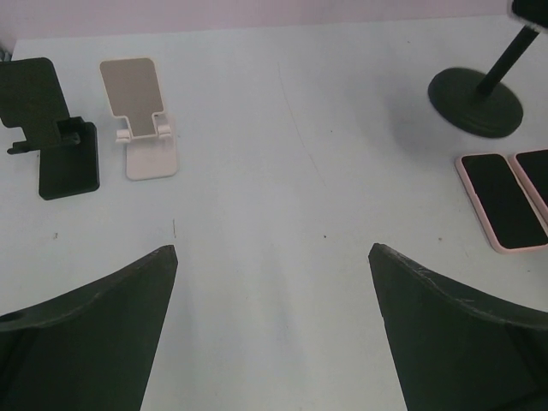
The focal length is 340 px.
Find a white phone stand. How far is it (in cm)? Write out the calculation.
Pixel: (158, 133)
Opposite edges: (128, 59), (155, 177)
Apparent span = √((155 - 128)² + (177 - 59)²) = 121 px
Actual span ≈ 14.9 cm
Depth = focal length × actual span / apparent span = 340 × 14.9 / 121 = 41.9 cm
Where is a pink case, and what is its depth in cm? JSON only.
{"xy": [471, 192], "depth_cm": 46.1}
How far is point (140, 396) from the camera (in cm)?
11.4
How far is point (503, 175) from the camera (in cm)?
47.5
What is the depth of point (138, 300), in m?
0.111
